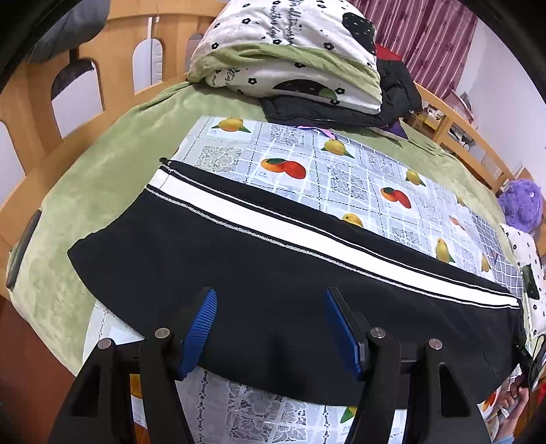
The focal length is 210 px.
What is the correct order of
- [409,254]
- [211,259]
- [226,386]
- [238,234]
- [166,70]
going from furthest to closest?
1. [166,70]
2. [409,254]
3. [238,234]
4. [211,259]
5. [226,386]

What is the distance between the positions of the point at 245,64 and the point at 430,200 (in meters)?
0.621

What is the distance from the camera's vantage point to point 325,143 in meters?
0.462

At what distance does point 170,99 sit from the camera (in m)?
0.493

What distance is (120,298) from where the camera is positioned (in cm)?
17.0

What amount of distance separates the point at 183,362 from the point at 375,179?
1.520 ft

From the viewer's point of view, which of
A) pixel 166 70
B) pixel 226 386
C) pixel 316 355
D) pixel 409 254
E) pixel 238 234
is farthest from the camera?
pixel 166 70

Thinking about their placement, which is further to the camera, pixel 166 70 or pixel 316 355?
pixel 166 70

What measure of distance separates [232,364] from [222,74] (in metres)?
0.693

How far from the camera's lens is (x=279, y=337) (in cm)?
18.8

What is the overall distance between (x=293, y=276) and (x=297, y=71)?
20.62 inches

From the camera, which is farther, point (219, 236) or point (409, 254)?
point (409, 254)

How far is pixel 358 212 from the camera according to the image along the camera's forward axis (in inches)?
13.39

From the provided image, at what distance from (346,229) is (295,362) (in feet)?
0.656

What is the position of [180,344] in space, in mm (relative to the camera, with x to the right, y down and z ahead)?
(-35, 45, 63)

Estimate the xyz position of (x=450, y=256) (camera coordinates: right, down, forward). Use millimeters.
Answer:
(391, 67, 337)

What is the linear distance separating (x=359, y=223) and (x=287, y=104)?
39.0 cm

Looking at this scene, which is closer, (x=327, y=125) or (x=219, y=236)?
(x=219, y=236)

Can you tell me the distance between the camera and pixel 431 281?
0.276 metres

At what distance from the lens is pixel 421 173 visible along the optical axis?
548mm

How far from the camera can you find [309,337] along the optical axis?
0.191 m

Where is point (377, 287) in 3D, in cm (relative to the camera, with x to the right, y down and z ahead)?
(14.1, 8.6, 25.1)

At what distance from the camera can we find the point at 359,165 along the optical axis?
1.441 feet
